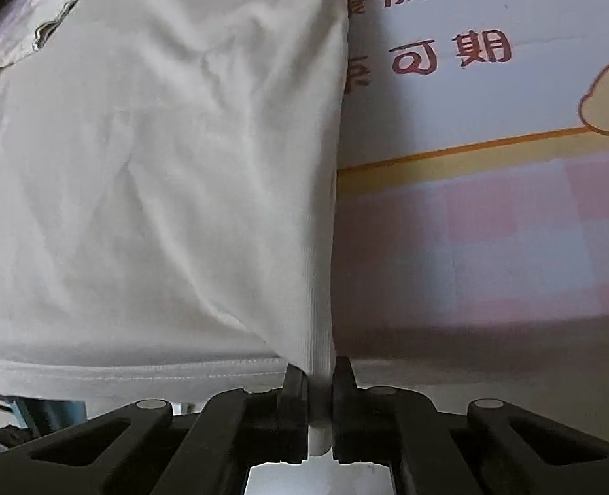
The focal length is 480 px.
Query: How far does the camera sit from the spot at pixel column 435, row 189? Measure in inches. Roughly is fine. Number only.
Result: 8
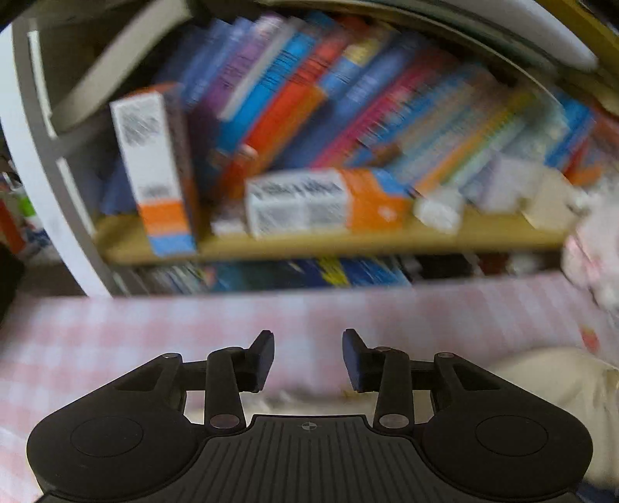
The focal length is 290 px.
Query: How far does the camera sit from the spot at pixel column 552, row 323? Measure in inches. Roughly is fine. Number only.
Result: 9
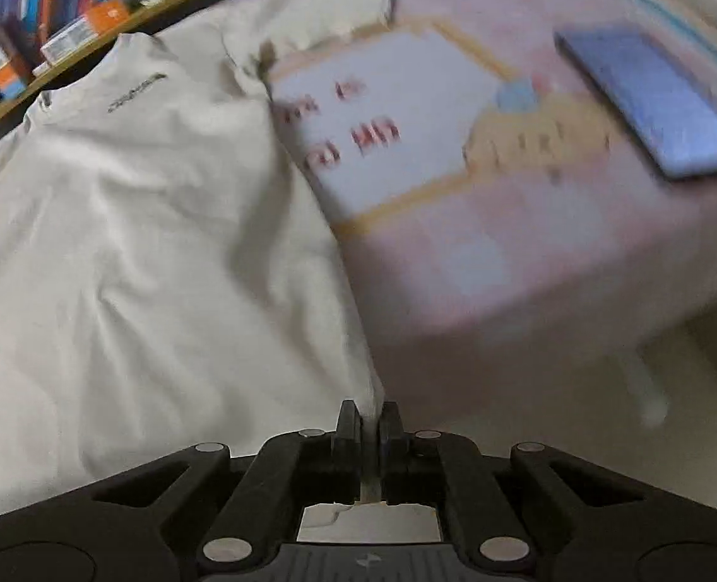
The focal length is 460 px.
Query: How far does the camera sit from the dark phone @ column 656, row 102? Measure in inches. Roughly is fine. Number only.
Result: 9
